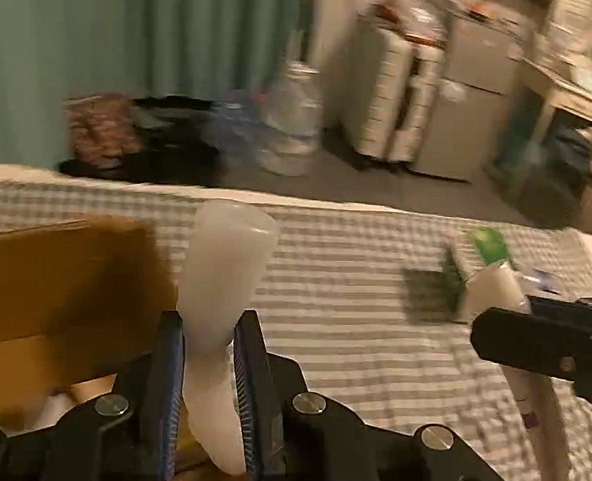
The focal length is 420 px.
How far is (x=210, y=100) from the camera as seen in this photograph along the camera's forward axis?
2113 mm

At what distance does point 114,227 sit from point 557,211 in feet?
7.610

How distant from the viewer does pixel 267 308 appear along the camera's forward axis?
47.2cm

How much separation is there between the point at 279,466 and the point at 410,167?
202.6cm

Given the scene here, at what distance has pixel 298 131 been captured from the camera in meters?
1.646

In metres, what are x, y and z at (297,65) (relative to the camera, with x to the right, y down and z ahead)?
(0.025, -0.683, 1.566)

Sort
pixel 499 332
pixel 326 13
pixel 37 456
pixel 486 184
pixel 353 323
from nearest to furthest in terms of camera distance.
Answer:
pixel 37 456, pixel 499 332, pixel 353 323, pixel 326 13, pixel 486 184

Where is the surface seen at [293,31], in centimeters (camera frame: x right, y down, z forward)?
(2.2, -100.4, 188.4)

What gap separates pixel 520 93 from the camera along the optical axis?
197.6cm

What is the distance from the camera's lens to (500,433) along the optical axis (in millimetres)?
406

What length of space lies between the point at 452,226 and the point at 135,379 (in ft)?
2.142

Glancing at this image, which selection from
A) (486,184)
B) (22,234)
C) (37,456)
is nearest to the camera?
(37,456)

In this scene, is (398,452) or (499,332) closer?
(398,452)

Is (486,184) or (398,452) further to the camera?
(486,184)

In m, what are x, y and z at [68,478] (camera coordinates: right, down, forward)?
(-0.034, 0.039, 0.053)

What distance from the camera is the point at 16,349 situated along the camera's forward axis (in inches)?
13.75

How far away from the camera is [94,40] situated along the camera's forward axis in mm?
1399

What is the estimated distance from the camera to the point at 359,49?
72.81 inches

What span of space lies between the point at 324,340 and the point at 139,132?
1.479 m

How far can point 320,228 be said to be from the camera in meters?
0.587

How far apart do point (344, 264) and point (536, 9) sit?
2.179 meters

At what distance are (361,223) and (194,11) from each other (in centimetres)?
167.3

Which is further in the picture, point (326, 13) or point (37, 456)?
point (326, 13)
